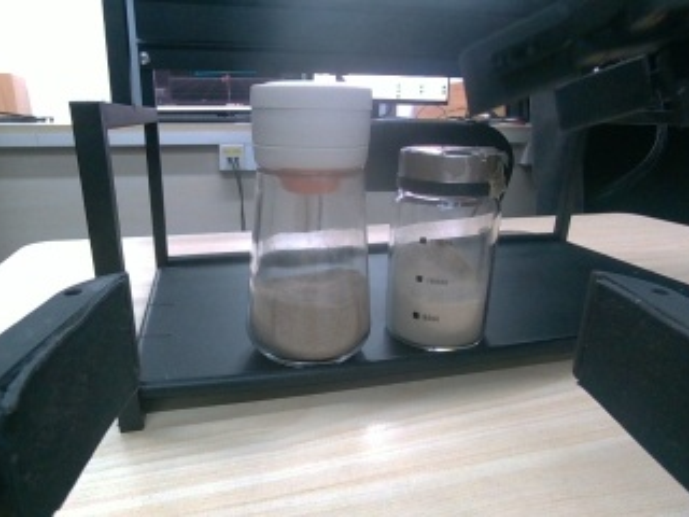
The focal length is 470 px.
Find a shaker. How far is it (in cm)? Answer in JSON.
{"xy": [444, 246], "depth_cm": 28.7}
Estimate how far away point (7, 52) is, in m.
1.972
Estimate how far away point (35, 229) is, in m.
1.646
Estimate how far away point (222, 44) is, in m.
0.366
